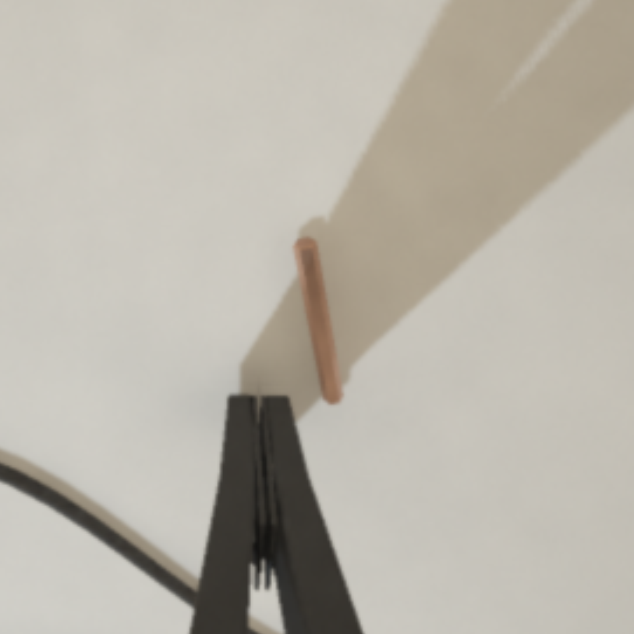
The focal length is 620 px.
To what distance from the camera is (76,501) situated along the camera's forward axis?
0.175 m

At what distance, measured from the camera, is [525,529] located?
0.199 m

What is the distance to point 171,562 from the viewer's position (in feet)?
0.641

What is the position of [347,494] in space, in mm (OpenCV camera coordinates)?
(6, 46, 183)

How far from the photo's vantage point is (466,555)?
205mm

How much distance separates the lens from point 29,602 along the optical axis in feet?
0.663

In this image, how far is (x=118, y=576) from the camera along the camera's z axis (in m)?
0.198

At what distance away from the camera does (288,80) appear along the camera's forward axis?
0.361 feet

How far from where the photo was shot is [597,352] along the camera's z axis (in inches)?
6.30

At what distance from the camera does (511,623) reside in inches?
9.00
